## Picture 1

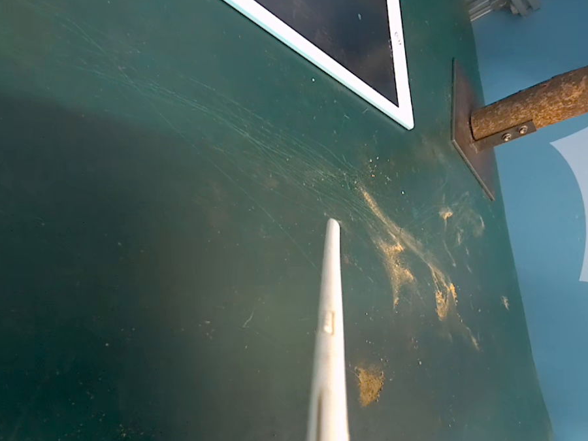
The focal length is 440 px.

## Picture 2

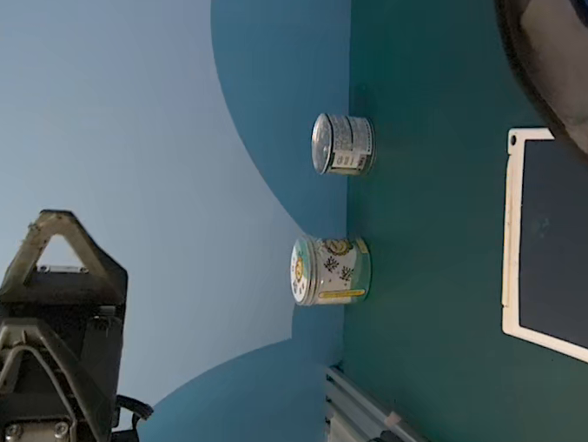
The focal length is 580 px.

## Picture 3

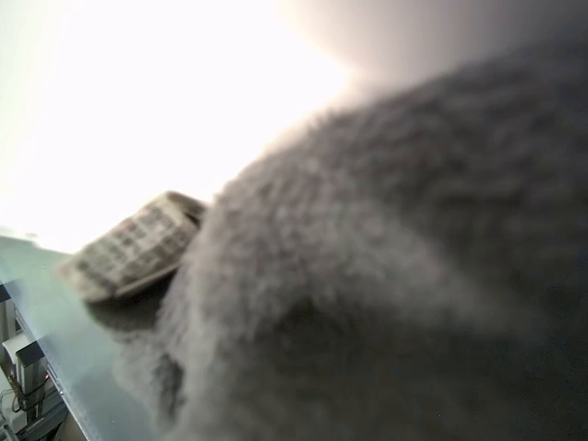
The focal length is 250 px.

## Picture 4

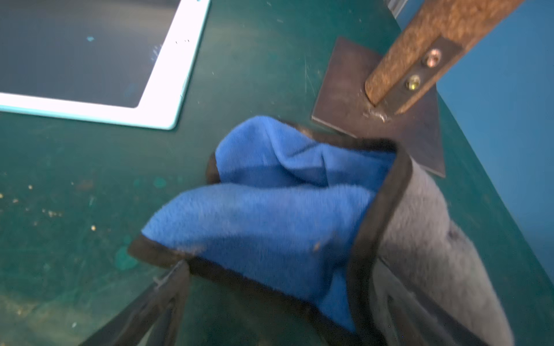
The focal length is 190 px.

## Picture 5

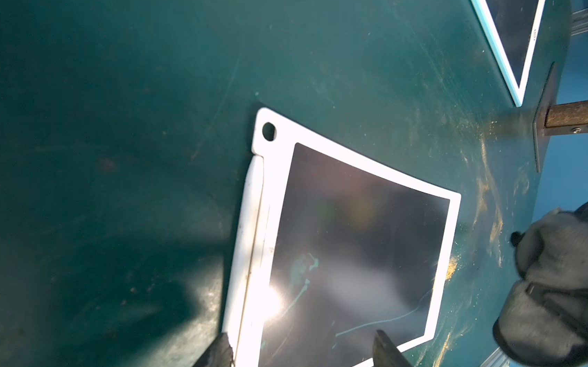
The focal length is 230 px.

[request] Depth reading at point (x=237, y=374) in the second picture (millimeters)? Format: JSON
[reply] {"value_mm": 863}
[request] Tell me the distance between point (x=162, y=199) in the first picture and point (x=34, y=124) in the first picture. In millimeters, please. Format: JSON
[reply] {"value_mm": 60}
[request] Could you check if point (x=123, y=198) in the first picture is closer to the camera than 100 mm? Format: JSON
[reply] {"value": false}
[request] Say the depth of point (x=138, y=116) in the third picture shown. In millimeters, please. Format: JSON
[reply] {"value_mm": 72}
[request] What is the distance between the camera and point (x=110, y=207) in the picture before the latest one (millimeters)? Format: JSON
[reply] {"value_mm": 129}
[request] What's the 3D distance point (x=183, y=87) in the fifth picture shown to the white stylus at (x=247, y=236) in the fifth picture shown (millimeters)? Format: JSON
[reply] {"value_mm": 64}
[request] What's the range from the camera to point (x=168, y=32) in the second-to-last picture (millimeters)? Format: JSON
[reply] {"value_mm": 206}
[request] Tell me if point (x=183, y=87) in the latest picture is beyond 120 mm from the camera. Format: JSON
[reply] {"value": false}
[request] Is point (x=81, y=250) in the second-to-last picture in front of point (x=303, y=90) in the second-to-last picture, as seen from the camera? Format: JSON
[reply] {"value": true}
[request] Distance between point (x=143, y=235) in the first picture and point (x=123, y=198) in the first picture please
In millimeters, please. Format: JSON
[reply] {"value_mm": 18}
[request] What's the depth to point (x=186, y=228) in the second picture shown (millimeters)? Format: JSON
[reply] {"value_mm": 837}
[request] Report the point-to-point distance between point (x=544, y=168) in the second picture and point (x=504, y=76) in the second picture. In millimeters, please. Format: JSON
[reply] {"value_mm": 92}
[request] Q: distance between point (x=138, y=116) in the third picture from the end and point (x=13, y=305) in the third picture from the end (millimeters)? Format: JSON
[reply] {"value_mm": 598}
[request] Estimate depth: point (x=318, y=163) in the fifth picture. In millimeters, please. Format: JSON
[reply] {"value_mm": 133}
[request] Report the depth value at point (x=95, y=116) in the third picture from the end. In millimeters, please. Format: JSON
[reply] {"value_mm": 79}
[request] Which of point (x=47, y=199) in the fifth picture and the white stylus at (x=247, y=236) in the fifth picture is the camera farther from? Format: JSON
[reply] {"value": "white stylus at (x=247, y=236) in the fifth picture"}
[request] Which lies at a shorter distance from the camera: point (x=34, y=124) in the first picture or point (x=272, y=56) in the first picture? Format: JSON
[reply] {"value": "point (x=34, y=124) in the first picture"}
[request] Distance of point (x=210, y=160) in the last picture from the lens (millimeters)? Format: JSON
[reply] {"value_mm": 100}
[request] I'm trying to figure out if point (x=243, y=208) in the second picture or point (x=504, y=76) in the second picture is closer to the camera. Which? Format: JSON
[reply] {"value": "point (x=504, y=76) in the second picture"}
